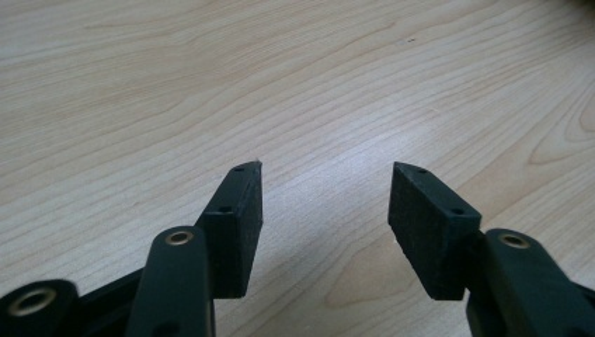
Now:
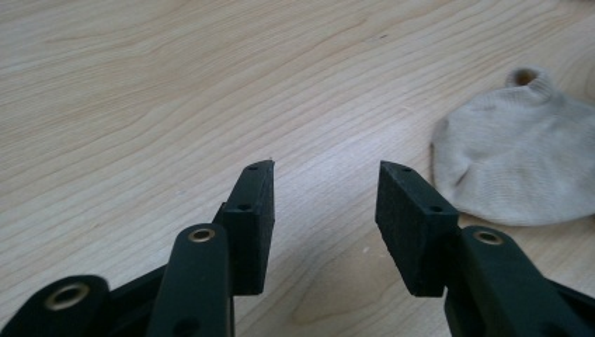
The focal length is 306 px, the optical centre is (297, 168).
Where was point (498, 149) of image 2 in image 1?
[523, 153]
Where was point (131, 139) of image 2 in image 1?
[168, 124]
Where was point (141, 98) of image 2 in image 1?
[177, 86]
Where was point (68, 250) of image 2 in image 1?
[108, 225]
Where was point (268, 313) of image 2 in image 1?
[302, 295]
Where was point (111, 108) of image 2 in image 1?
[148, 94]
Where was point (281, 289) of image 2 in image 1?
[314, 274]
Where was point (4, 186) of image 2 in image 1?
[48, 161]
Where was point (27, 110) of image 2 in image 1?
[68, 91]
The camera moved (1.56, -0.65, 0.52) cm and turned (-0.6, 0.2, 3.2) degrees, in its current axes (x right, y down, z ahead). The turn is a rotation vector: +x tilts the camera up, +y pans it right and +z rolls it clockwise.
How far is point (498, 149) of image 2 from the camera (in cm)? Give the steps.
Same point in image 1: (523, 153)
Lens distortion: small
Without the rotation = (523, 153) rotated by (0.6, -0.2, -3.2) degrees = (520, 137)
Shift in x = 520 - 498 = 22 px
Pixels from centre = 520 - 297 = 223 px
Depth = (focal length * move right - pixels from centre * move ahead) / shift = (306 * 1.56 - 223 * 0.52) / 22 = (477.36 - 115.96) / 22 = 361.4 / 22 = 16.4 cm
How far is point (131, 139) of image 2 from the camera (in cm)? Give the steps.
Same point in image 1: (168, 124)
Lens distortion: small
Without the rotation = (168, 124) rotated by (0.6, -0.2, -3.2) degrees = (164, 128)
Shift in x = 164 - 131 = 33 px
Pixels from centre = 164 - 297 = -133 px
Depth = (focal length * move right - pixels from centre * move ahead) / shift = (306 * 1.56 - (-133) * 0.52) / 33 = (477.36 - (-69.16)) / 33 = 546.52 / 33 = 16.6 cm
